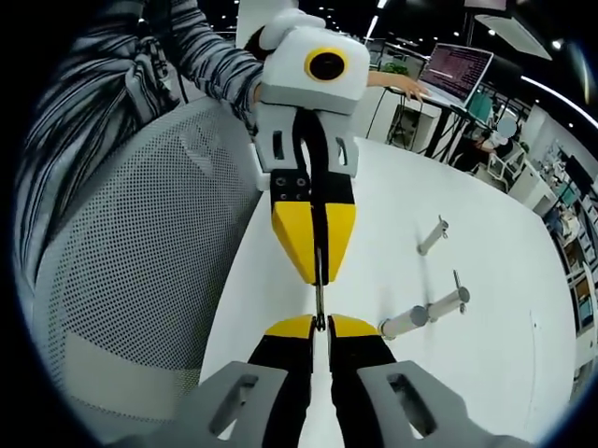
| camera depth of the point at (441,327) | 185 mm |
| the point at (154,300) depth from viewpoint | 138 mm |
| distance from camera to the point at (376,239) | 262 mm |
